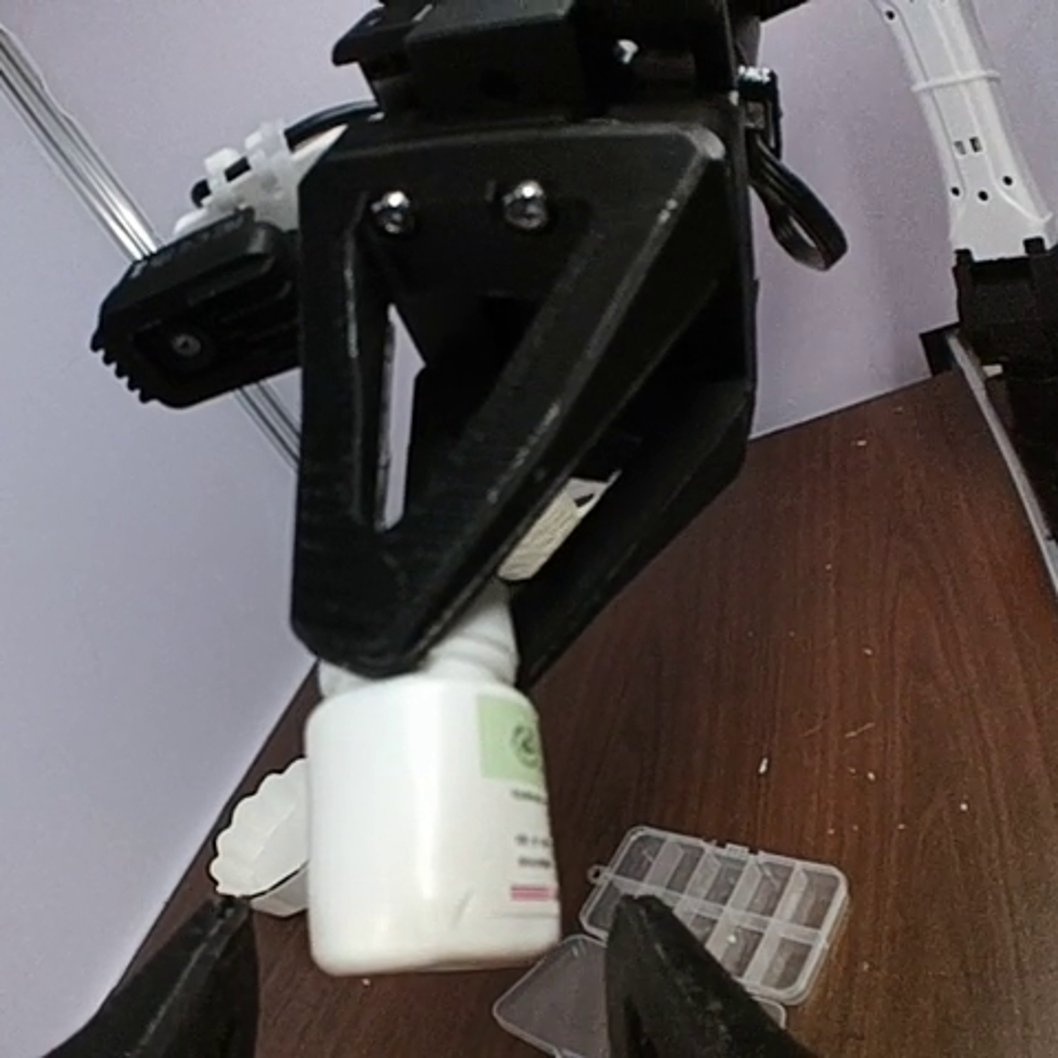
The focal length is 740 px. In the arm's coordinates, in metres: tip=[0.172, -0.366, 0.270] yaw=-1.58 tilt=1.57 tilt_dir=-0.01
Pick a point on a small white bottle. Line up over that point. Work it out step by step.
Small white bottle: at (433, 876)
Spot straight below the gripper: (433, 936)
Error right in the picture ≈ 0.015 m
Error up in the picture ≈ -0.012 m (measured in the arm's xy plane; from this camera angle, the point appears above the landing spot)
Picture right, in the arm's axes = (cos(yaw), sin(yaw)) = (cos(-1.58), sin(-1.58)) = (-0.009, -1.000)
Picture up, in the arm's axes = (-sin(yaw), cos(yaw)) = (1.000, -0.009)
Move = error right × picture right + error up × picture up = 0.015 × (-0.009, -1.000) + (-0.012) × (1.000, -0.009) = (-0.012, -0.015) m
Goal = tip + move = (0.172, -0.366) + (-0.012, -0.015) = (0.160, -0.381) m
Distance to move = √((-0.012)² + (-0.015)²) = 0.019 m
Lined up before moving (within 0.02 m)? 0.019 < 0.02, so yes
